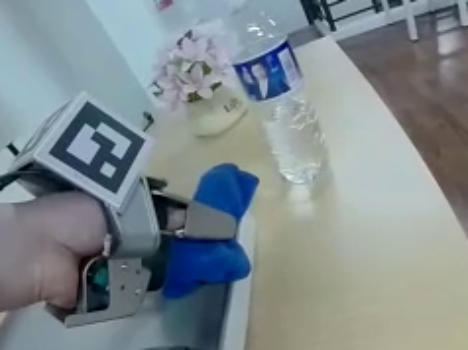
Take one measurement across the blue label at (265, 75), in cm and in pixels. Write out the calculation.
True size ≈ 5.6 cm
Endpoints: (243, 85), (296, 62)
Size in pixels = √((296 - 243)² + (85 - 62)²) = 58 px
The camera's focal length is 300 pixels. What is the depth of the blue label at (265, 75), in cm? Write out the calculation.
Depth = focal length · true size / size in pixels = 300 · 5.6 / 58 = 29.0 cm
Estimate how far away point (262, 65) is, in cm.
26.2
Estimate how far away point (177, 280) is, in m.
0.256
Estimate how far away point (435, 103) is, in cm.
144.4
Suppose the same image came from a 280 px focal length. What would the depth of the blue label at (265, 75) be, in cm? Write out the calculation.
Depth = focal length · true size / size in pixels = 280 · 5.6 / 58 = 27.0 cm
